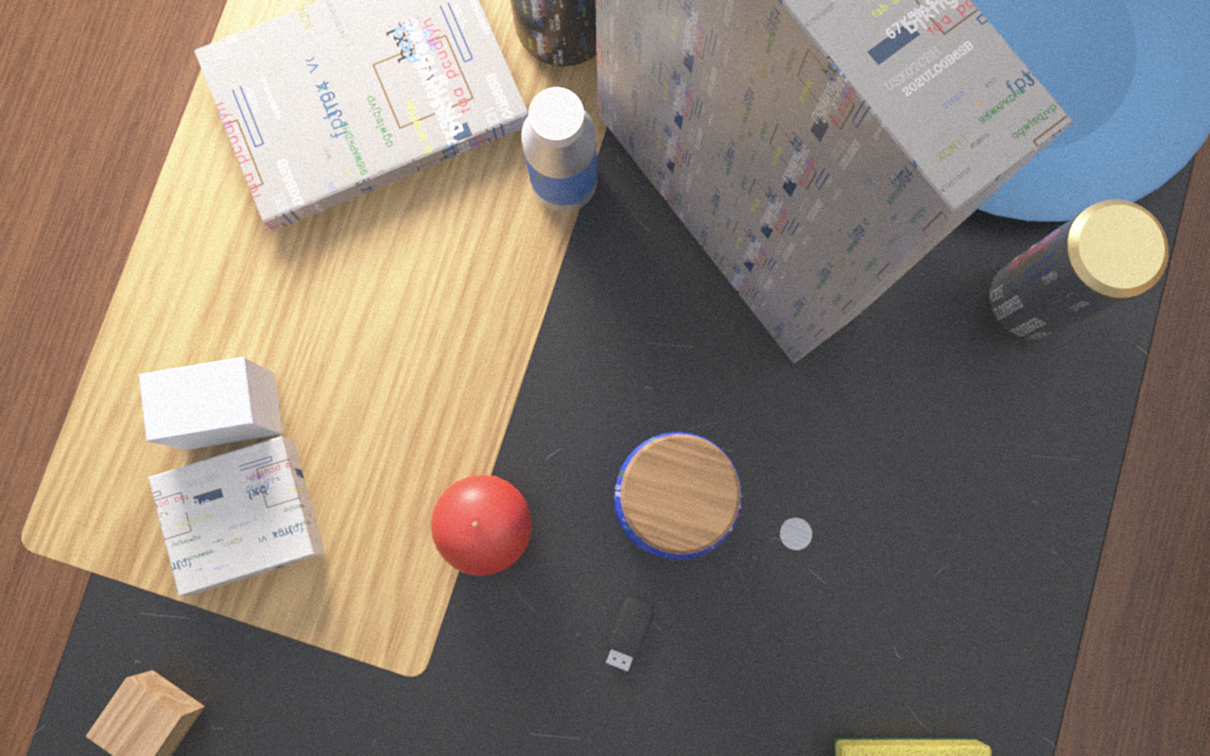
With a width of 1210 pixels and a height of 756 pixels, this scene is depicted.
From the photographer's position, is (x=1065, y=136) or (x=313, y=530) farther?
(x=1065, y=136)

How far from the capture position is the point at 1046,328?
699 mm

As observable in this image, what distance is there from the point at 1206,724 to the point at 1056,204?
917mm

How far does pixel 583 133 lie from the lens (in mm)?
654

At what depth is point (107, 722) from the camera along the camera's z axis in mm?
667

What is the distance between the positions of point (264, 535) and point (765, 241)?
1.118 ft

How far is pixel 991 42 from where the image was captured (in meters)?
0.405

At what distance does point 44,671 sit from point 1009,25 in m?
1.249

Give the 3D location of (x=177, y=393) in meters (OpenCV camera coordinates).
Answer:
(-0.246, 0.009, 0.668)

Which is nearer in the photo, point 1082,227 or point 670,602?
point 1082,227

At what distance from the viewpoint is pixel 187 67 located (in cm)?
147.6

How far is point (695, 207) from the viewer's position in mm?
696

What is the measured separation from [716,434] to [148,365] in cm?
36.1

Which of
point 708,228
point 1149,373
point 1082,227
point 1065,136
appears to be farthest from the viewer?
point 1149,373

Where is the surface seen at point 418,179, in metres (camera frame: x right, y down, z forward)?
(-0.121, -0.129, 0.753)

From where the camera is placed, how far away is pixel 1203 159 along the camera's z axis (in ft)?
4.783

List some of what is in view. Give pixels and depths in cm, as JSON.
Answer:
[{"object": "bottle", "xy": [560, 150], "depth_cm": 65.2}, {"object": "jar", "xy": [678, 495], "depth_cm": 61.9}]

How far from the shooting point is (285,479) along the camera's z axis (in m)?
0.696
